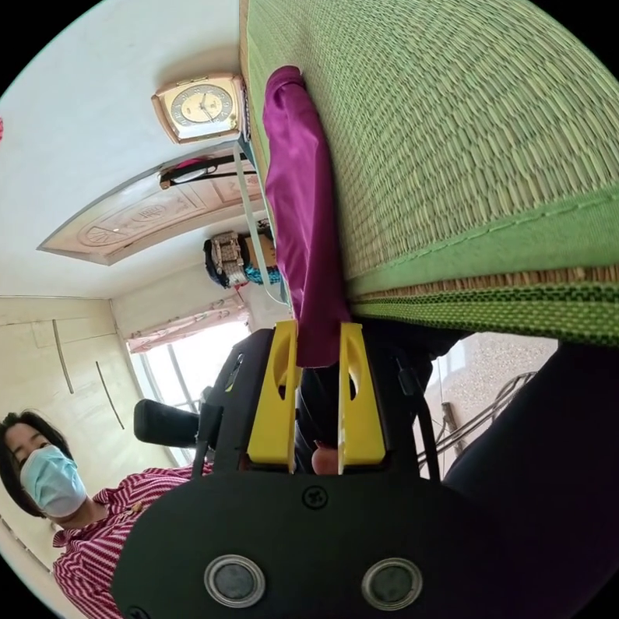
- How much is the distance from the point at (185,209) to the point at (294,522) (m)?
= 1.619
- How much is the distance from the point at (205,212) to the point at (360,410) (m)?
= 1.698
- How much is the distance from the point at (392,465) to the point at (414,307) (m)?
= 0.058
